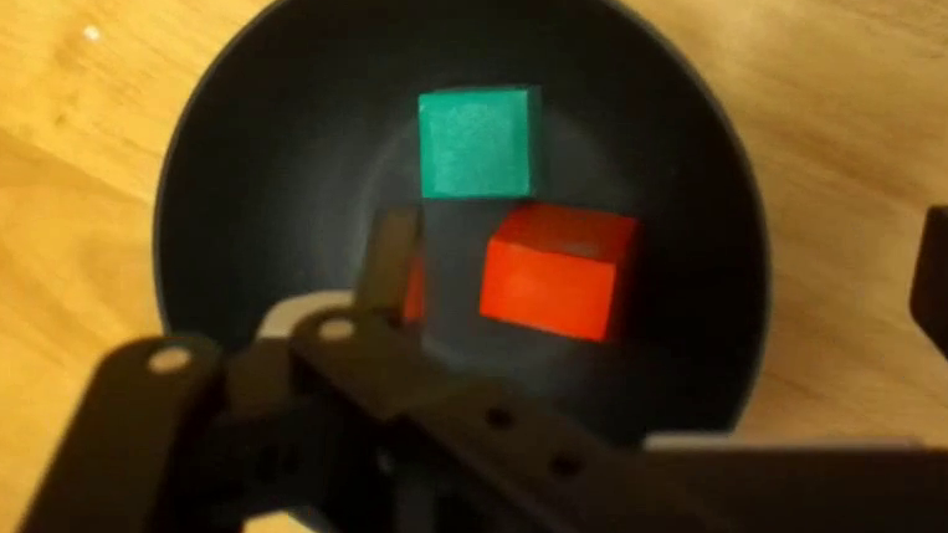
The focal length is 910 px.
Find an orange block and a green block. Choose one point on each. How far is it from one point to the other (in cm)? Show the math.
Orange block: pixel (552, 288), depth ≈ 25.6 cm
Green block: pixel (476, 145), depth ≈ 27.2 cm
Gap in the image plane ≈ 4.6 cm
Depth gap = 27.2 − 25.6 = 1.6 cm
Straight-line distance = √(gap in the image plane² + depth gap²) = √(4.6² + 1.6²) = 4.9 cm
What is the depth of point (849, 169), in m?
0.28
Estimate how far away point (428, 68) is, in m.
0.29
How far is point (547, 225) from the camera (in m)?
0.28
